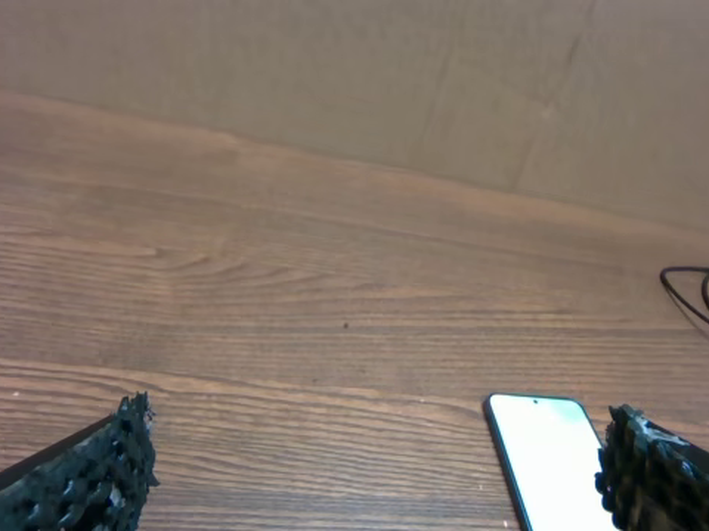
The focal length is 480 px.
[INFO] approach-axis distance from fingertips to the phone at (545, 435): 6.4 in
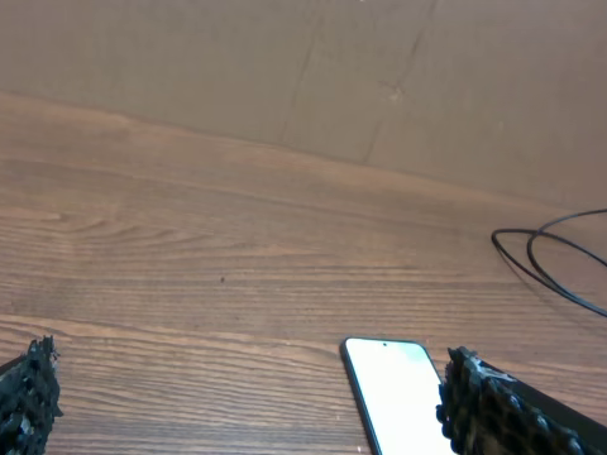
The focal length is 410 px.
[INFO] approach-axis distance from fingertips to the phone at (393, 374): 6.4 in
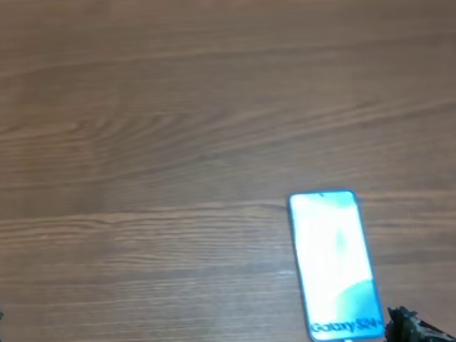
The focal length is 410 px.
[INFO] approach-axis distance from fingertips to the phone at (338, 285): 10.5 in
